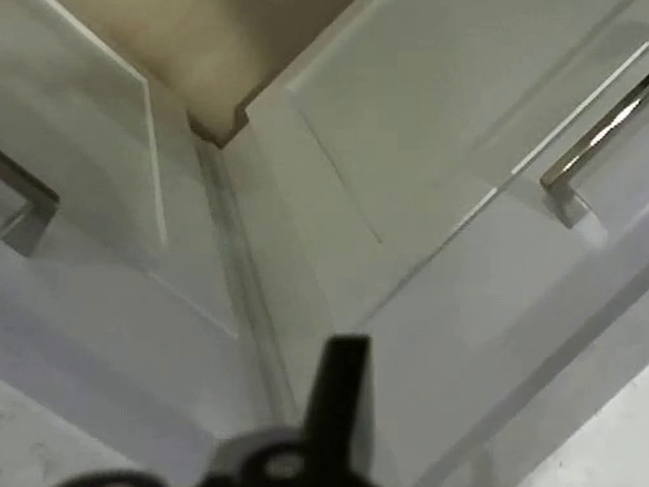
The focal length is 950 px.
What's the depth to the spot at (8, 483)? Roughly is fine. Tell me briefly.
Depth: 345 mm.
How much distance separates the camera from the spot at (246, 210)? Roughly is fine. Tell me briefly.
Depth: 975 mm.
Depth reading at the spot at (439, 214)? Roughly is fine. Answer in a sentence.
The spot at (439, 214) sits about 648 mm away.
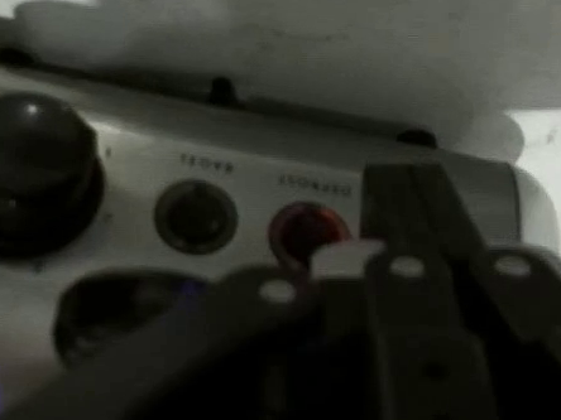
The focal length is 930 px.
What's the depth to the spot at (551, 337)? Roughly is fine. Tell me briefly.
Depth: 108 mm.
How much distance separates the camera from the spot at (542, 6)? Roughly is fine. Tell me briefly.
Depth: 193 mm.
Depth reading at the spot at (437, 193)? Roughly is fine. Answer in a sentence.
The spot at (437, 193) sits about 156 mm away.
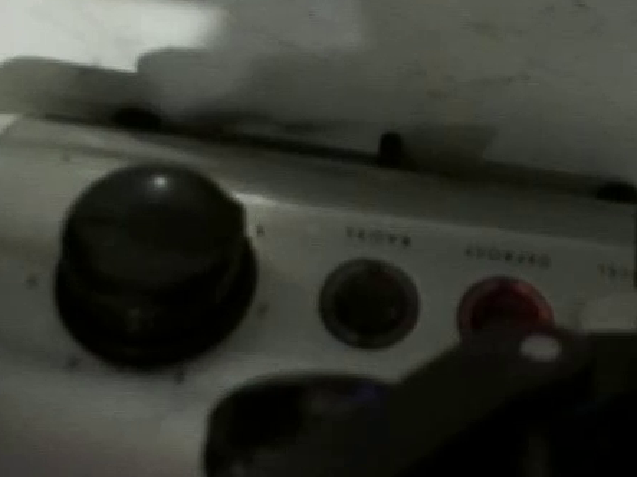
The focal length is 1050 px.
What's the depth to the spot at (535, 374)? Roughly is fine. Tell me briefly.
Depth: 114 mm.
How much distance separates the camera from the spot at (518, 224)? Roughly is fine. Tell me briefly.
Depth: 184 mm.
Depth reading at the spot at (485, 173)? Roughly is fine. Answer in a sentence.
The spot at (485, 173) sits about 228 mm away.
